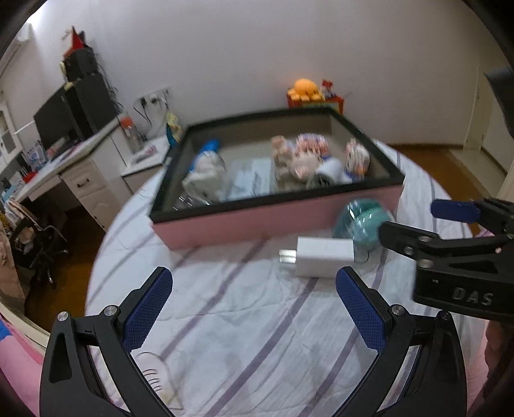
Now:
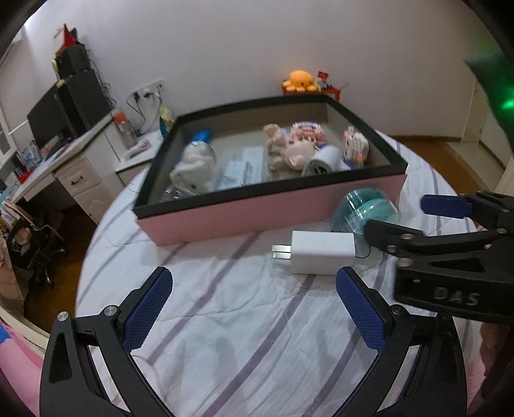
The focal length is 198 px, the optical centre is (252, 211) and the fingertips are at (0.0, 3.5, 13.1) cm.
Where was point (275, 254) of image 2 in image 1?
[282, 258]
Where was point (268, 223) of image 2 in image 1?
[275, 230]
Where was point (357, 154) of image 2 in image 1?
[358, 166]
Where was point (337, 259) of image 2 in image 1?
[337, 263]
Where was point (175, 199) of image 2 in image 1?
[189, 207]
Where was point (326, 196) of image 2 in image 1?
[329, 206]
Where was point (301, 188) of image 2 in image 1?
[305, 198]
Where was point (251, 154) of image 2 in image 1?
[259, 165]
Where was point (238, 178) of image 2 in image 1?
[247, 188]
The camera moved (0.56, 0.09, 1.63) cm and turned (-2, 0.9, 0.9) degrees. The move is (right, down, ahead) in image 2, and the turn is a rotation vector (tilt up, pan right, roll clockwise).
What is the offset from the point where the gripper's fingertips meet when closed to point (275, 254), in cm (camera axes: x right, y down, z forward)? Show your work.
Same point in image 1: (282, 258)
Lens distortion: small
With the camera's turn undone = (282, 258) rotated by (2, -0.9, -0.9) degrees = (279, 250)
Shift in x = 279 - 275 = 4 px, too small to triangulate
Depth by eye ≈ 17.6 cm
Right of the camera = (x - centre x) × depth / focal length = (275 - 252) × 17.6 / 198 = 2.0 cm
Down from the camera = (y - centre y) × depth / focal length = (254 - 211) × 17.6 / 198 = 3.8 cm
From the fingertips = (right, down, depth) - fingertips = (2.0, 3.8, 17.6) - (0.0, 3.5, 13.1) = (2.0, 0.3, 4.5) cm
If I closed now, would that point be between the fingertips? no
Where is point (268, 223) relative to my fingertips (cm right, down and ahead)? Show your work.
Same point in image 1: (275, 230)
Lens distortion: small
With the camera's turn undone = (275, 230) rotated by (2, -0.9, -0.9) degrees = (272, 223)
Shift in x = 272 - 268 = 4 px, too small to triangulate
Depth by eye ≈ 18.9 cm
Right of the camera = (x - centre x) × depth / focal length = (268 - 252) × 18.9 / 198 = 1.5 cm
Down from the camera = (y - centre y) × depth / focal length = (223 - 211) × 18.9 / 198 = 1.1 cm
From the fingertips = (right, down, depth) - fingertips = (1.5, 1.1, 18.9) - (0.0, 3.5, 13.1) = (1.5, -2.4, 5.8) cm
If I closed now, would that point be between the fingertips? no
